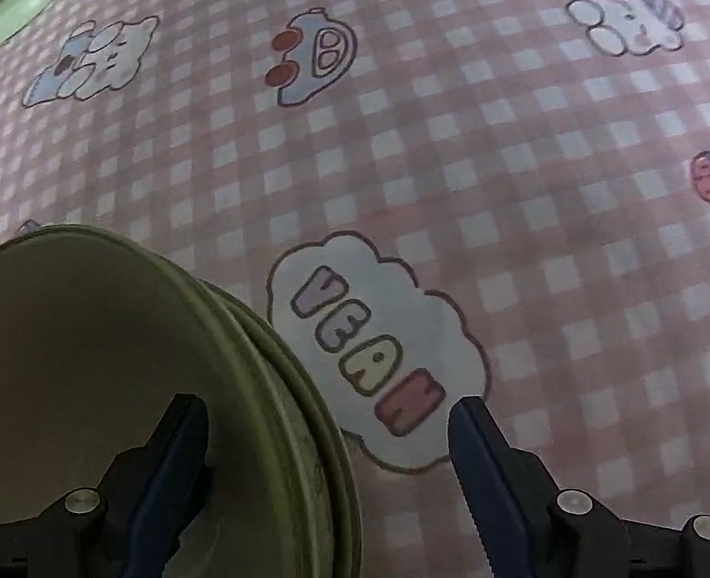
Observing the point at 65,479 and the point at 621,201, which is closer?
the point at 65,479

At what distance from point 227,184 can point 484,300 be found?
122 mm

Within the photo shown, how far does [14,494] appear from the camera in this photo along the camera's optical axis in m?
0.12

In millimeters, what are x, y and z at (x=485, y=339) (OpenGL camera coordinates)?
(44, -17, -161)

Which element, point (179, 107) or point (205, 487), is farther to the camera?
point (179, 107)

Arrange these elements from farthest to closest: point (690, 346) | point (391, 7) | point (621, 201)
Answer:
point (391, 7) > point (621, 201) > point (690, 346)

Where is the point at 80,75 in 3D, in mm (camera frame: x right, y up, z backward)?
(-191, 150, -279)

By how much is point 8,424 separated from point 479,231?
17.5 centimetres

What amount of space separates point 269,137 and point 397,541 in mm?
173

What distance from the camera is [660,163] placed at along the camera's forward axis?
0.16 meters

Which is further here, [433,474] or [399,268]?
[399,268]

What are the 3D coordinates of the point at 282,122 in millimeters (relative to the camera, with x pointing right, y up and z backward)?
(-33, 76, -212)

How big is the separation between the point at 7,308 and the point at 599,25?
0.860 feet

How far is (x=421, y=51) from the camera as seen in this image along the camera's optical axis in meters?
0.20

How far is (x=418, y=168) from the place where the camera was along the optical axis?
0.612 feet

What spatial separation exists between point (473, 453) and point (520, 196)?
108mm

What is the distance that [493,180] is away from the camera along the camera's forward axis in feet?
0.58

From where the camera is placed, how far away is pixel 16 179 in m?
0.26

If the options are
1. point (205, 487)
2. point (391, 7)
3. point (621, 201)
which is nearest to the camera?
point (205, 487)

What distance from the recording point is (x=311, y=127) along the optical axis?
206mm

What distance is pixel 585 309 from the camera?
0.507 feet

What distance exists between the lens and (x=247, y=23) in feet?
0.80

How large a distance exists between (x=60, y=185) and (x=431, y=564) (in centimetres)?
27.0
